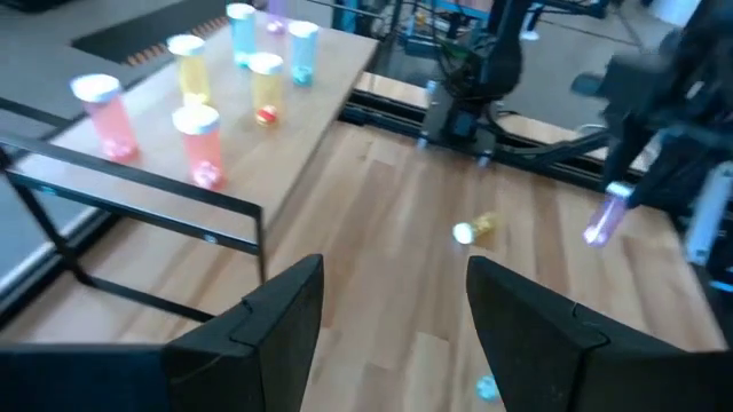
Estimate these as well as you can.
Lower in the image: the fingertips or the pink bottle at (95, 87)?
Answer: The fingertips are lower in the image.
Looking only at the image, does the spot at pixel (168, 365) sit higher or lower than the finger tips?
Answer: The spot at pixel (168, 365) is lower in the image.
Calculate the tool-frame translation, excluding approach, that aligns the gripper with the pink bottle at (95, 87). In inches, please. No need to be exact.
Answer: The gripper should go 8 inches left and 2 inches up.
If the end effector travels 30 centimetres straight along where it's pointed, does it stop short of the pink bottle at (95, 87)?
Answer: no
